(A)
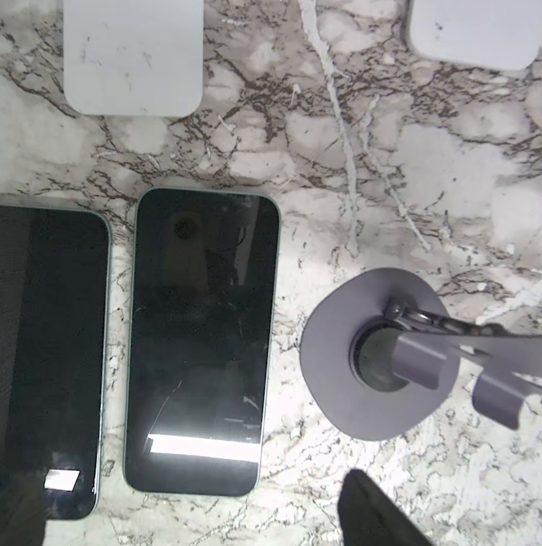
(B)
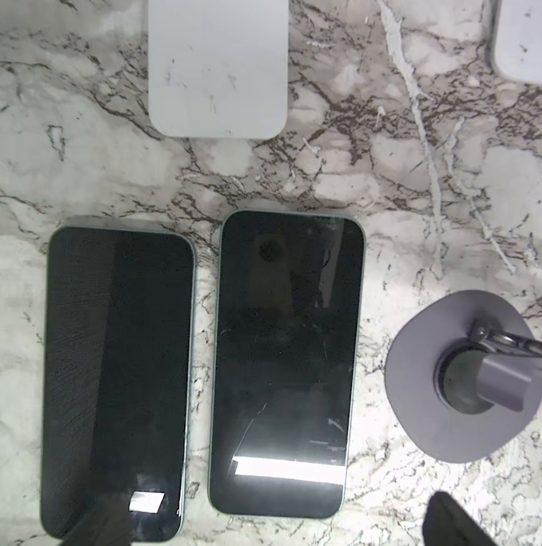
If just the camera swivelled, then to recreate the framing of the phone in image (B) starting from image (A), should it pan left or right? left
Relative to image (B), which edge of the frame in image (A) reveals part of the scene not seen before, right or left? right
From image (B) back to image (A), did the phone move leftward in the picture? yes
